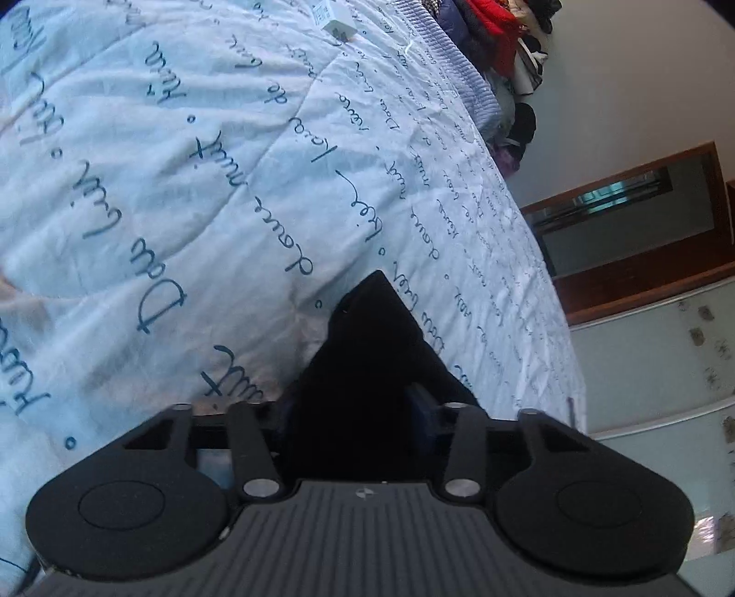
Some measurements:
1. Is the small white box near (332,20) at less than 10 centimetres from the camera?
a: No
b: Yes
a
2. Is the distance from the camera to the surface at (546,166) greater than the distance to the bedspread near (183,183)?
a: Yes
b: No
a
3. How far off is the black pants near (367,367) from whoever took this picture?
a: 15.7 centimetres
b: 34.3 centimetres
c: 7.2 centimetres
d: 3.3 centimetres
a
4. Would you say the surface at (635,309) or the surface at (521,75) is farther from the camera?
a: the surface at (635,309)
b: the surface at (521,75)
b
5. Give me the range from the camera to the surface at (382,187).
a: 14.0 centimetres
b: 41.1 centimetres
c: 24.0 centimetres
c
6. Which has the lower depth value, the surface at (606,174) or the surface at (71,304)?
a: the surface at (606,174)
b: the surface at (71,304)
b
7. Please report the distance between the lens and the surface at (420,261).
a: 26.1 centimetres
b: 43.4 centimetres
a
